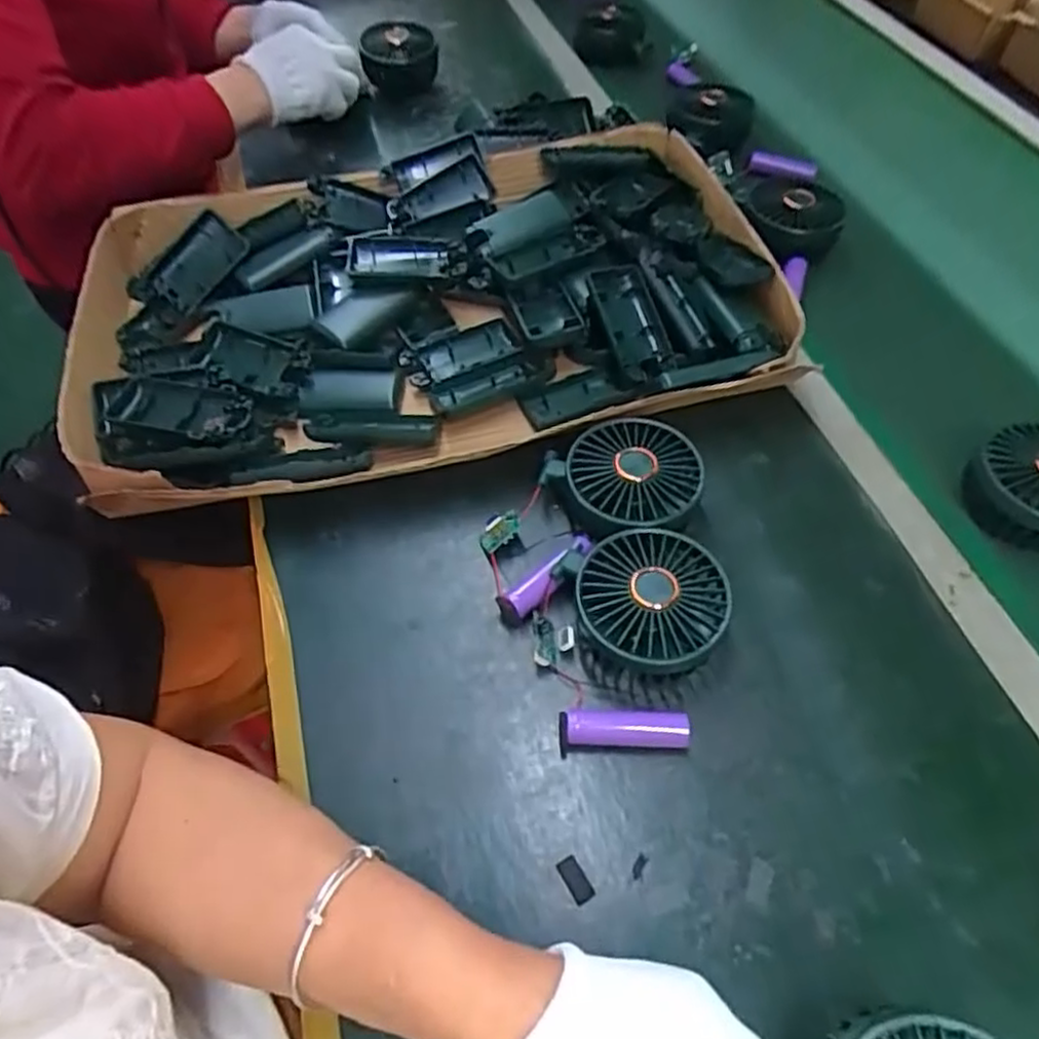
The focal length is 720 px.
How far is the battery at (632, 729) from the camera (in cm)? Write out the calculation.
Opposite edges: (560, 728), (690, 730)
True size ≈ 7.2 cm
Size in the image = √((690 - 560)² + (730 - 728)²) = 130 px
Distance from the camera = focal length · true size / size in the image = 720 · 7.2 / 130 = 39.9 cm
